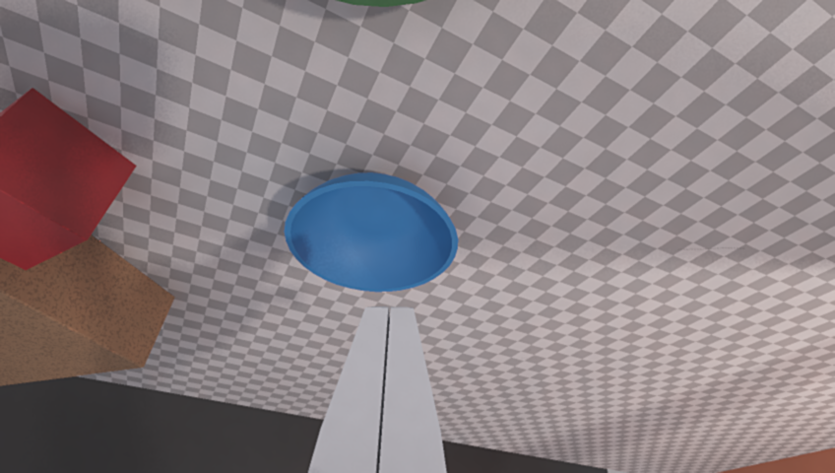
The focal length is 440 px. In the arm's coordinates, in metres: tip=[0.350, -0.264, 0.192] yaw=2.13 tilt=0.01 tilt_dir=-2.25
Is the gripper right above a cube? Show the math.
Cube: pixel (51, 180)
Where the gripper would land: (403, 130)
Error right in the picture ≈ -0.144 m
Error up in the picture ≈ -0.003 m
Picture right, in the arm's axes = (cos(yaw), sin(yaw)) = (cos(2.13), sin(2.13)) = (-0.531, 0.848)
Picture up, in the arm's axes = (-sin(yaw), cos(yaw)) = (-0.848, -0.531)
Move = error right × picture right + error up × picture up = -0.144 × (-0.531, 0.848) + (-0.003) × (-0.848, -0.531) = (0.079, -0.121) m
Target = tip + move = (0.350, -0.264) + (0.079, -0.121) = (0.429, -0.385) m
Distance to move = √(0.079² + (-0.121)²) = 0.145 m
Lined up (within 0.02 m)? 0.145 ≥ 0.02, so no
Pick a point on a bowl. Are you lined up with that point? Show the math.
Bowl: pixel (371, 233)
Where the gripper would land: (403, 130)
Error right in the picture ≈ -0.019 m
Error up in the picture ≈ -0.067 m
Picture right, in the arm's axes = (cos(yaw), sin(yaw)) = (cos(2.13), sin(2.13)) = (-0.531, 0.848)
Picture up, in the arm's axes = (-sin(yaw), cos(yaw)) = (-0.848, -0.531)
Move = error right × picture right + error up × picture up = -0.019 × (-0.531, 0.848) + (-0.067) × (-0.848, -0.531) = (0.067, 0.019) m
Target = tip + move = (0.350, -0.264) + (0.067, 0.019) = (0.417, -0.245) m
Distance to move = √(0.067² + 0.019²) = 0.070 m
Lined up (within 0.02 m)? 0.070 ≥ 0.02, so no
